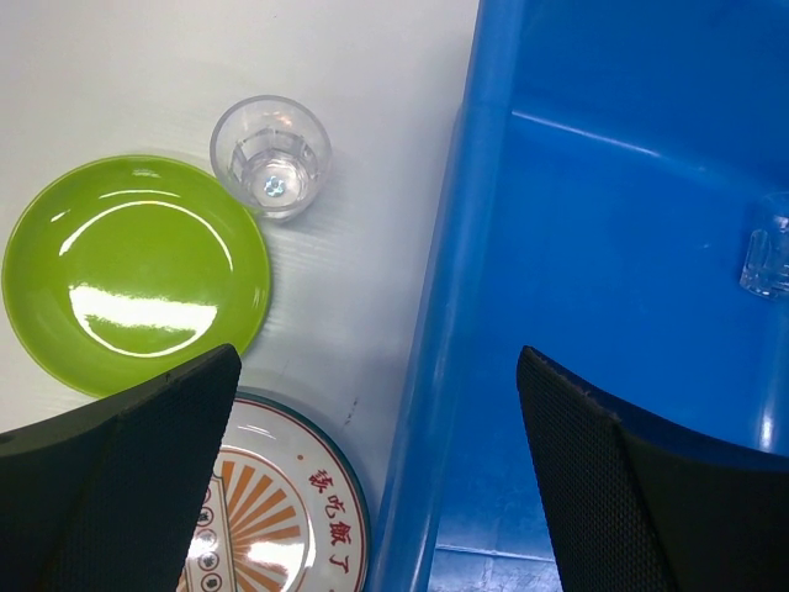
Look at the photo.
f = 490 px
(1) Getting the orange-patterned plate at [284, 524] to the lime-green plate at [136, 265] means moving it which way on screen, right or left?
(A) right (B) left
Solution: (B)
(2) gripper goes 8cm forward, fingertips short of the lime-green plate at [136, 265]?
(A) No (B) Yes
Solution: (B)
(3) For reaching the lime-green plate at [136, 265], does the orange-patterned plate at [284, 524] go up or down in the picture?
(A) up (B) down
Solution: (A)
